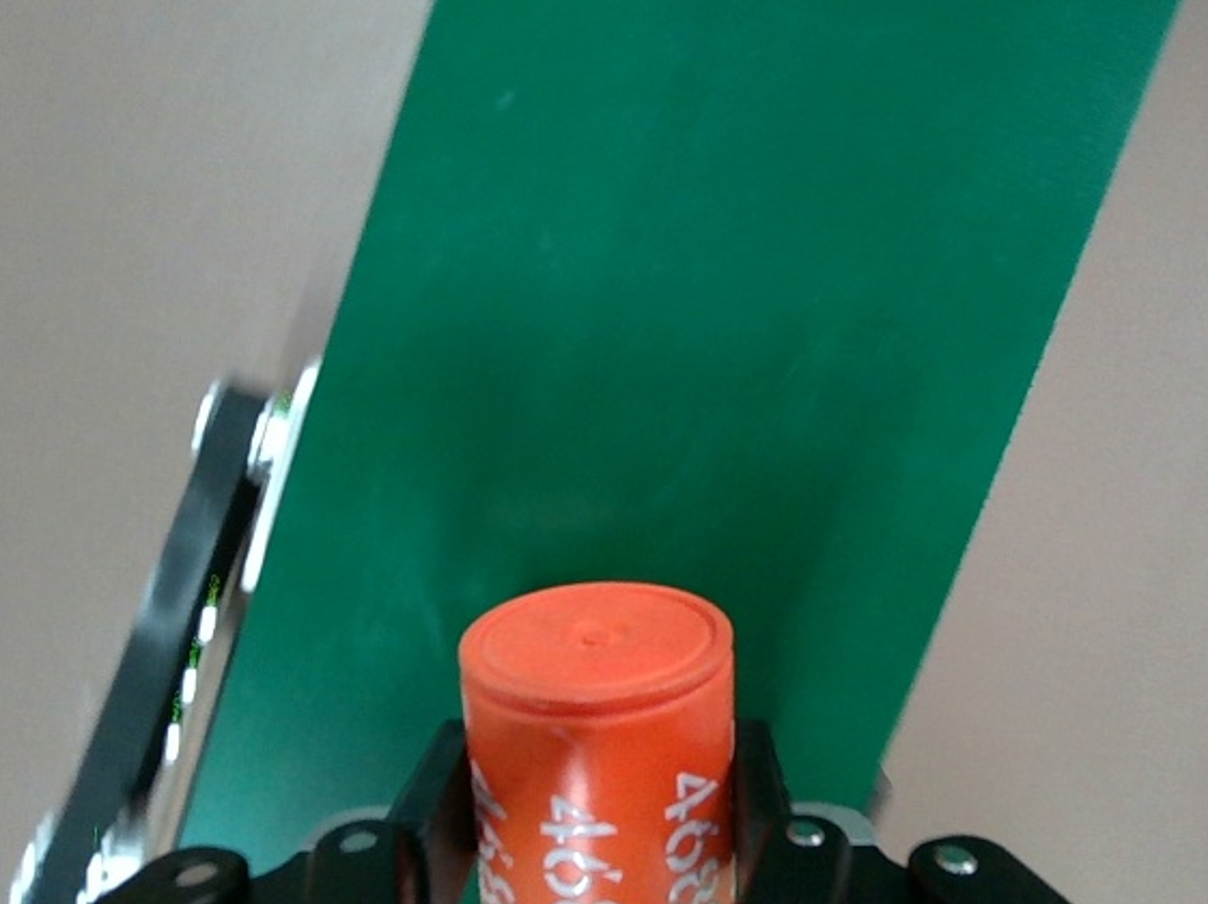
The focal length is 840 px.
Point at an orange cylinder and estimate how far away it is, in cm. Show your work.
Position in the image: (597, 685)
Opposite edges: (472, 769), (728, 769)
Size in the image = 728 - 472 = 256 px
Physical size ≈ 4.0 cm
Depth = focal length · physical size / size in the image = 840 · 4.0 / 256 = 13.1 cm
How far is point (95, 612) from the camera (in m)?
0.23
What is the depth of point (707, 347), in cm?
17.6
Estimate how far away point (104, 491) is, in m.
0.23
